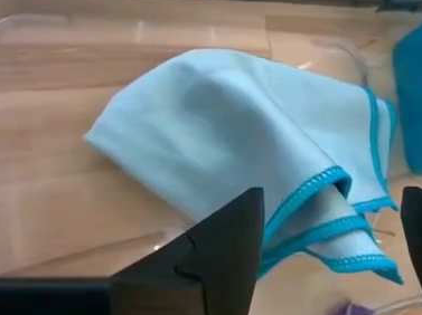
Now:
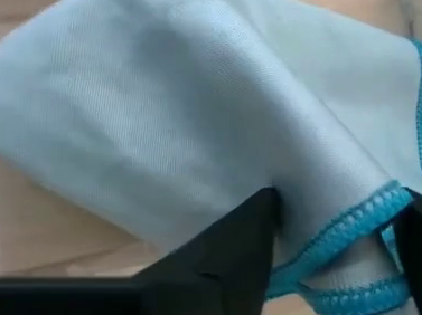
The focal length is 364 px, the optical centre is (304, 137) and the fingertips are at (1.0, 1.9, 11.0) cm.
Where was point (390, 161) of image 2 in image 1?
[352, 167]
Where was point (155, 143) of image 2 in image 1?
[205, 154]
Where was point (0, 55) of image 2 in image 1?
[115, 104]
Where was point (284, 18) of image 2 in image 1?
[278, 77]
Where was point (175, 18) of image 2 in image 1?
[213, 80]
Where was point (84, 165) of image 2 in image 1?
[163, 166]
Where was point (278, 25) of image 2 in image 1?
[274, 81]
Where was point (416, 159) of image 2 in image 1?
[372, 167]
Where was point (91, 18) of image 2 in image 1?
[166, 81]
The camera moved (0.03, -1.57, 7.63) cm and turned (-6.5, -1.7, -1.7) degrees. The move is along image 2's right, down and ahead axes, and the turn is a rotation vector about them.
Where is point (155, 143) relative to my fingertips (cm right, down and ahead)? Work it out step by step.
Same point in image 1: (205, 154)
Lens distortion: small
Without the rotation = (205, 154) rotated by (6.5, 1.7, 1.7) degrees = (217, 110)
Shift in x = 217 - 155 = 62 px
Pixels from centre = 217 - 304 = -87 px
Depth = (focal length · move right - pixels from centre · move ahead) / shift = (364 · 0.03 - (-87) · 7.63) / 62 = (10.92 - (-663.81)) / 62 = 674.73 / 62 = 10.9 cm
Right of the camera = (x - centre x) · depth / focal length = (155 - 304) · 10.9 / 364 = -4.5 cm
Down from the camera = (y - centre y) · depth / focal length = (143 - 137) · 10.9 / 364 = 0.2 cm
From the fingertips = (right, down, depth) - fingertips = (-4.5, 0.2, 10.9) - (1.0, 1.9, 11.0) = (-5.5, -1.7, -0.1) cm
Between the fingers? no
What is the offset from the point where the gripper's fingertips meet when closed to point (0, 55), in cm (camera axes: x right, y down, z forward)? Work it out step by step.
Same point in image 1: (115, 104)
Lens distortion: small
Without the rotation = (115, 104) rotated by (6.5, 1.7, 1.7) degrees = (127, 57)
Shift in x = 127 - 0 = 127 px
Pixels from centre = 127 - 304 = -177 px
Depth = (focal length · move right - pixels from centre · move ahead) / shift = (364 · 0.03 - (-177) · 7.63) / 127 = (10.92 - (-1350.51)) / 127 = 1361.43 / 127 = 10.7 cm
Right of the camera ≈ -9.1 cm
Down from the camera ≈ -2.5 cm
From the fingertips = (right, down, depth) - fingertips = (-9.1, -2.5, 10.7) - (1.0, 1.9, 11.0) = (-10.1, -4.4, -0.3) cm
Between the fingers? no
